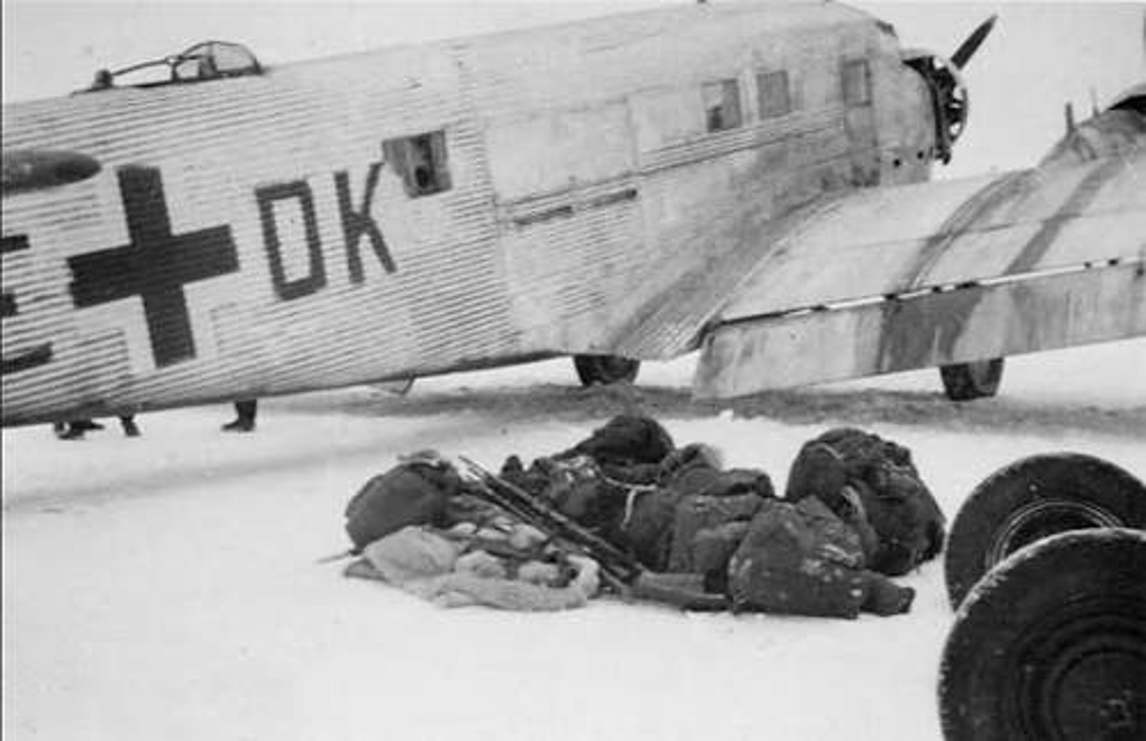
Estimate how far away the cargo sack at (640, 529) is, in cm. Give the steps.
Endpoints: (661, 488), (646, 568)
Physical span ≈ 31.9 cm
Span in the image = sqrt((661 - 646)^2 + (568 - 488)^2) = 81 px
Focal length ≈ 1480 px
Depth = focal length * physical span / span in the image = 1480 * 31.9 / 81 = 582.9 cm
